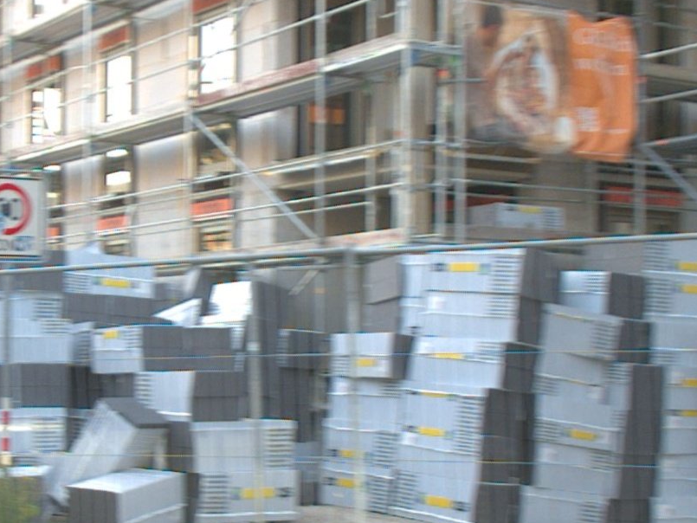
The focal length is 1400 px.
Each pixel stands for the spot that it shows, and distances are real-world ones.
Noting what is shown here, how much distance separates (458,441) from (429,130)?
5.33 meters

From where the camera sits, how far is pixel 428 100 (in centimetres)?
1705

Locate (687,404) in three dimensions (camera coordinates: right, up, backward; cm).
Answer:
(324, -132, -1390)

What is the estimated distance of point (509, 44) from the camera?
16.1m

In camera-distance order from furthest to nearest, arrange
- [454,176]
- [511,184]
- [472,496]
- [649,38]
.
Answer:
[649,38]
[511,184]
[454,176]
[472,496]

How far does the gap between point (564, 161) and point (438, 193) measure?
1.98 meters

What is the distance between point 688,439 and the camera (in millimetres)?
13902

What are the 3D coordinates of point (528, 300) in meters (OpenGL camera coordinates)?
(1.55, -0.32, -12.48)

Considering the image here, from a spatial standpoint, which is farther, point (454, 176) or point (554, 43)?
point (554, 43)

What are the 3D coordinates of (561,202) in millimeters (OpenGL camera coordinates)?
(2672, 708, -18284)

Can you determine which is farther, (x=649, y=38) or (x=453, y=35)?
(x=649, y=38)

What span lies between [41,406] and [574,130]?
7.16 m

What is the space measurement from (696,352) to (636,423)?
114 cm

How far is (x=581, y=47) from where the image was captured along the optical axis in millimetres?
16830

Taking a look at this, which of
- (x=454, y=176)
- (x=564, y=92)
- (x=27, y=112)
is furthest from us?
(x=27, y=112)

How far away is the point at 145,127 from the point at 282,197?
4.08m

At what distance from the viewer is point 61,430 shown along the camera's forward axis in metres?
12.7

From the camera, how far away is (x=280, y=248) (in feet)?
63.0

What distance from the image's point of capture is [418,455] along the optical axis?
42.5 feet

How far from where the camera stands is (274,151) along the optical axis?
1930 cm

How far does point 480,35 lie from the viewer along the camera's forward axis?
52.3 ft

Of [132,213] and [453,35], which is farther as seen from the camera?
[132,213]

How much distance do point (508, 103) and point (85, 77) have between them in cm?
1022
